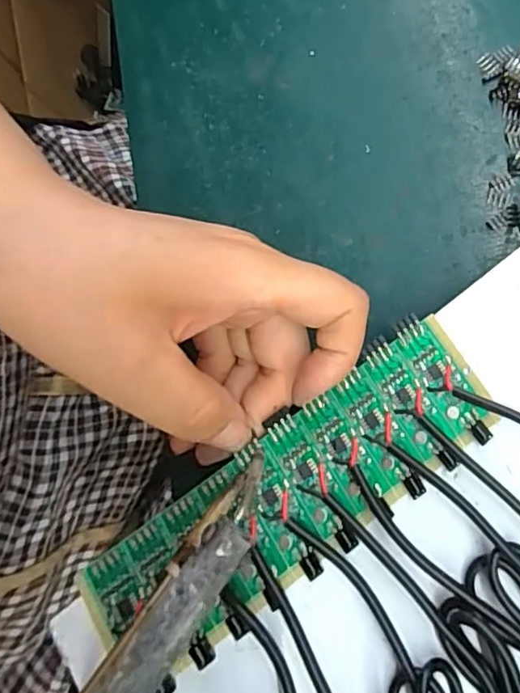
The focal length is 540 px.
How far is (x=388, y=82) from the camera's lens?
22.6 cm

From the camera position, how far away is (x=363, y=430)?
0.20 m

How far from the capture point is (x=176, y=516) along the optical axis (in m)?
0.21

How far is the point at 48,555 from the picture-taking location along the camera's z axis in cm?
32.5

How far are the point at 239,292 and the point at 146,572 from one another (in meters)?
0.10

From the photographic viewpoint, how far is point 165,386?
0.18 m

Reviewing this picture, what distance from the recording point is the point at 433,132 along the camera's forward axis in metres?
0.22

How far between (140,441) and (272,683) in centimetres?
16.7

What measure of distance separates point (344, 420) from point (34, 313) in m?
0.10

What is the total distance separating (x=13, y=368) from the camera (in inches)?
9.07

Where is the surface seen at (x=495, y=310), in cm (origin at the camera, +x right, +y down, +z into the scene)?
(8.6, -1.3, 18.7)

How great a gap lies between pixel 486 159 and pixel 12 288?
184mm

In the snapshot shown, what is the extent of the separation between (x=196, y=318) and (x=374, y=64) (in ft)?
0.49

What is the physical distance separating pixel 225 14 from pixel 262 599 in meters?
0.24

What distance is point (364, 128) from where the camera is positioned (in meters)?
0.23

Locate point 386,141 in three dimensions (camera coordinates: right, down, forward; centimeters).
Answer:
(5.8, -9.4, 22.6)

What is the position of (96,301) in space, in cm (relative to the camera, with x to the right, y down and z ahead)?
(-4.2, -1.7, 16.8)

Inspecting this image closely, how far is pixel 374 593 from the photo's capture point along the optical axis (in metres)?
0.19
